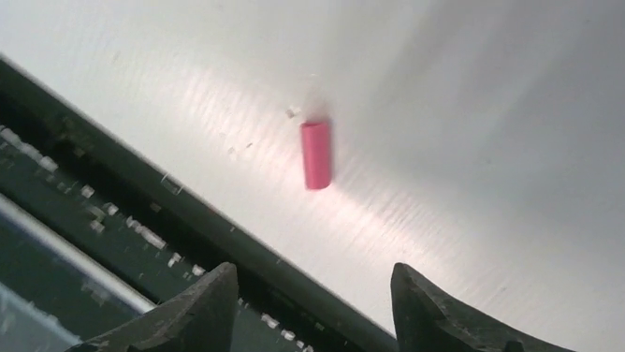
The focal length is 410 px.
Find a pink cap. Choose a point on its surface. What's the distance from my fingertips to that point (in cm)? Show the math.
Where the fingertips would meet: pixel (314, 270), depth ≈ 14.9 cm
Pink cap: pixel (315, 154), depth ≈ 19.0 cm
Forward = object depth - fingertip depth = 19.0 - 14.9 = 4.1 cm
Right of the fingertips ≈ 0.0 cm
Down from the fingertips ≈ -4.9 cm
Distance = √(forward² + right² + down²) = √(4.1² + 0.0² + (-4.9)²) = 6.4 cm
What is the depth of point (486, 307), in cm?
20.2
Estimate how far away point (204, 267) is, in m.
0.24
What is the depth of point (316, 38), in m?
0.17
